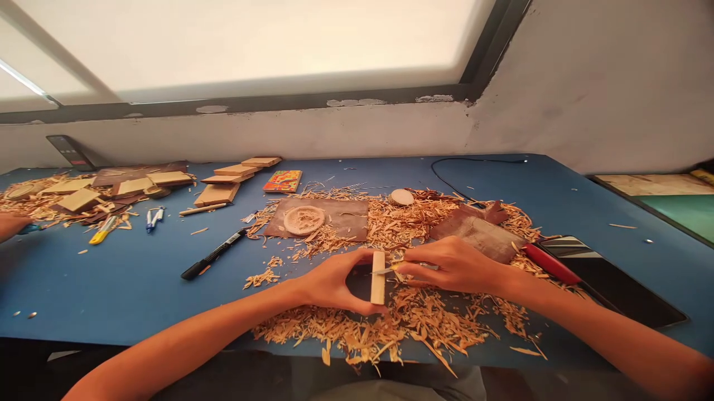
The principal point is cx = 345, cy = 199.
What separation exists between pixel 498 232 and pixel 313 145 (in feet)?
1.950

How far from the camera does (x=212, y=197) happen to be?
0.466m

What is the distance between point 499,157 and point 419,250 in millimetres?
593

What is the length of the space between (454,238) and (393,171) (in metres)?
0.336

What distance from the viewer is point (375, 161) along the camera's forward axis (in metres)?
0.597

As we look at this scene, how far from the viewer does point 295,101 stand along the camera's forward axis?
467 mm

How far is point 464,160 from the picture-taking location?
574 millimetres

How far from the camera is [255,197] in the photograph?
1.624 feet

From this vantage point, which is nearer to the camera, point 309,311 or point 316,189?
point 309,311

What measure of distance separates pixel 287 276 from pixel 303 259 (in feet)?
0.144

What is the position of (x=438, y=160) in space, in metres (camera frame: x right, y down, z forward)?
(0.306, -0.169, 0.582)

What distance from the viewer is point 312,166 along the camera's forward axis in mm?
591

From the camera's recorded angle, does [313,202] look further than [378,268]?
Yes

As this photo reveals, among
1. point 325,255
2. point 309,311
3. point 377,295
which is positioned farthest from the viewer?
point 325,255

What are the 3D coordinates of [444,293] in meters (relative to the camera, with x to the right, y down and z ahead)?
(0.158, 0.204, 0.283)

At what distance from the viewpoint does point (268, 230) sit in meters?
0.394

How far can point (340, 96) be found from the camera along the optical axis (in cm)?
45.3

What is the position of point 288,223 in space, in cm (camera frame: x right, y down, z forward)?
(-12.9, 7.5, 39.3)

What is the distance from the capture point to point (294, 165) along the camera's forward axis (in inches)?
23.96

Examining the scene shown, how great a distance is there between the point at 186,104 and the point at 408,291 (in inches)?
30.67

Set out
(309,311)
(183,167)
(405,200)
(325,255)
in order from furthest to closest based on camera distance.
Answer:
(183,167) > (405,200) > (325,255) > (309,311)

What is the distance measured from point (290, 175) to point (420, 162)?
0.413 meters

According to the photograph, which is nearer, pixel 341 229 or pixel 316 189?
pixel 341 229
